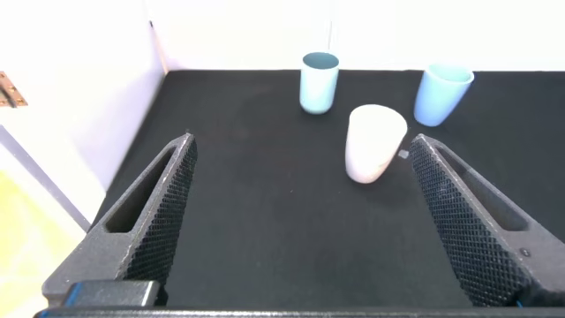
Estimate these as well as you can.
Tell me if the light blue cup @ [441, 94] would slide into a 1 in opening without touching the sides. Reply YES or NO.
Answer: NO
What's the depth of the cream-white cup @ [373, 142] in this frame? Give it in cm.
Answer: Approximately 37.4 cm.
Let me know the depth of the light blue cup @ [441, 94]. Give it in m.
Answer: Somewhere near 0.477 m.
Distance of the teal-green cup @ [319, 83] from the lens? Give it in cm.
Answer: The camera is 51.4 cm from the teal-green cup @ [319, 83].
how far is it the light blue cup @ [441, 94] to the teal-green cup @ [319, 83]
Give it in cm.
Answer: approx 20.7 cm
